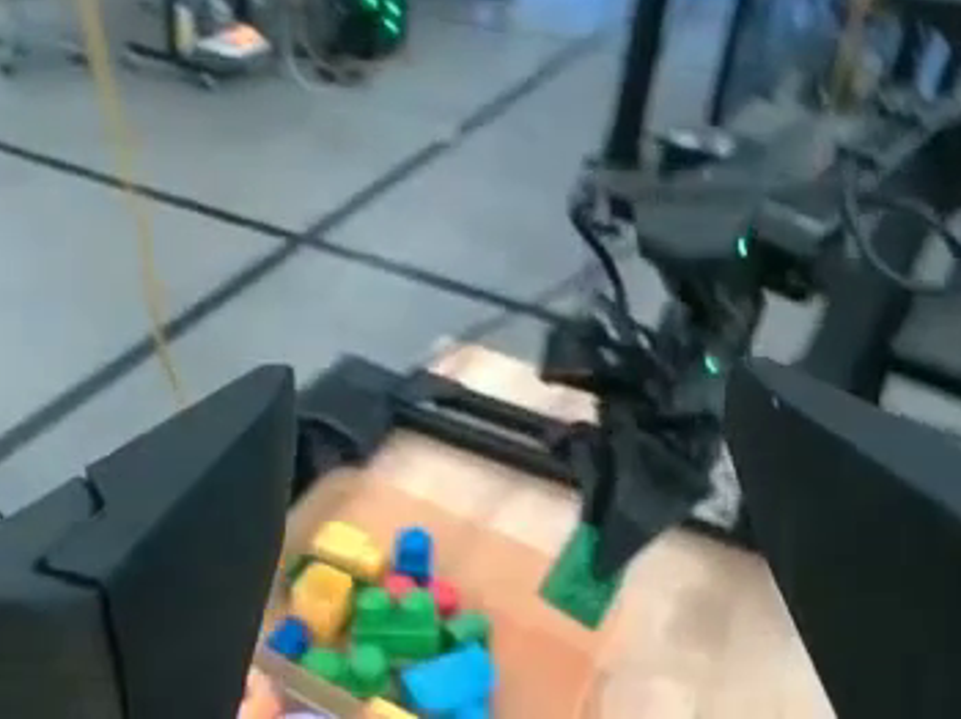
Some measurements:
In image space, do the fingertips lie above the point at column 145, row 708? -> Yes.
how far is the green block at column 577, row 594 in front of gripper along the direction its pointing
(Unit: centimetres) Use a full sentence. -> Along the tool axis, the green block at column 577, row 594 sits beyond the tool tip by 29.9 centimetres.
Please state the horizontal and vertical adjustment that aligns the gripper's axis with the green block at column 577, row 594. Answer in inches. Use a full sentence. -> The sideways and vertical offset from the gripper's axis to the green block at column 577, row 594 is 2.9 inches right and 11.9 inches down.
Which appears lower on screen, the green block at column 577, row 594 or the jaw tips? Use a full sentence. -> The green block at column 577, row 594 is lower in the picture.
